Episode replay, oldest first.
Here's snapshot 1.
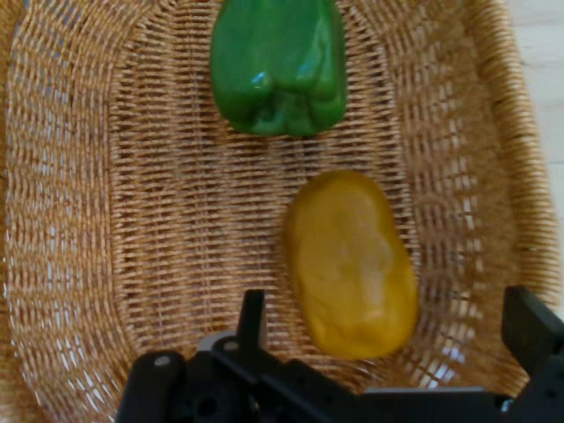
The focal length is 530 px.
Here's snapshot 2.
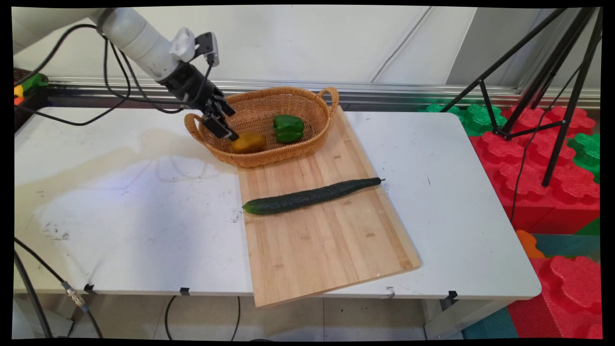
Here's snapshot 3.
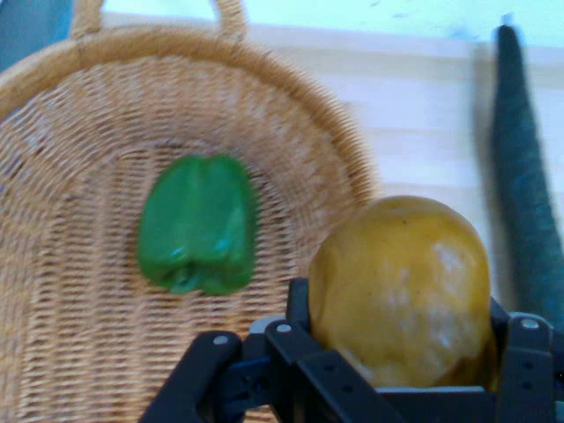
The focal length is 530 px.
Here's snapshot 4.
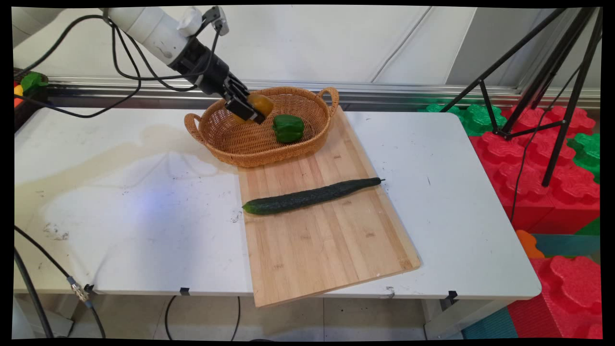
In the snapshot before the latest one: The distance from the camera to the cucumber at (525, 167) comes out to 38 centimetres.
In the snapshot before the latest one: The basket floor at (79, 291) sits 35 centimetres from the camera.
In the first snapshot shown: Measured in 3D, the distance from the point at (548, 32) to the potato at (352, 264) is 21 centimetres.
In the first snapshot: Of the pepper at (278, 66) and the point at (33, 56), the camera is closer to the pepper at (278, 66).
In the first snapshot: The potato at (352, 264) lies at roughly 24 centimetres from the camera.
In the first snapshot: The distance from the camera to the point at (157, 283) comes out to 30 centimetres.
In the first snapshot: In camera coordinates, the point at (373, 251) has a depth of 24 centimetres.
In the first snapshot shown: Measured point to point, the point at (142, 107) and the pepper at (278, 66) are 11 centimetres apart.
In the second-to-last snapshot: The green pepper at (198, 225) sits 30 centimetres from the camera.
